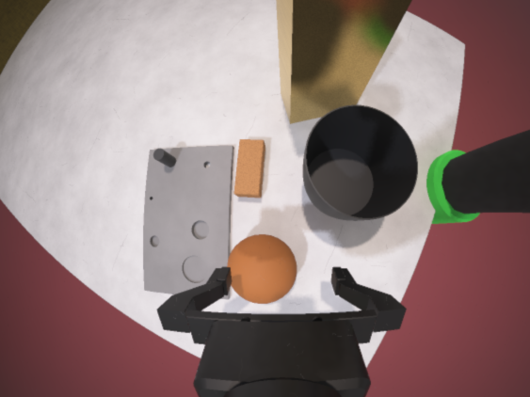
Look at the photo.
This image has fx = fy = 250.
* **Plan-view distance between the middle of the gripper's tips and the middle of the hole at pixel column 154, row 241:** 14.9 centimetres
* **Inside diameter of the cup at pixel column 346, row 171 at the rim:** 8.7 centimetres
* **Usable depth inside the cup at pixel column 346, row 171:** 9.0 centimetres
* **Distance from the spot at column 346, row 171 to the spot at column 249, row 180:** 10.4 centimetres
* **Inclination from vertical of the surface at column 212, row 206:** 90°
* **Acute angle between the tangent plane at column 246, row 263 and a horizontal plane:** 25°
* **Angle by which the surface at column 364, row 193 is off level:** 0°
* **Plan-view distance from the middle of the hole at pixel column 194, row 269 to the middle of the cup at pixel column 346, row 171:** 18.5 centimetres
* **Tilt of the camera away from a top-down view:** 9°
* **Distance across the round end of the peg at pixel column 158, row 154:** 1.3 centimetres
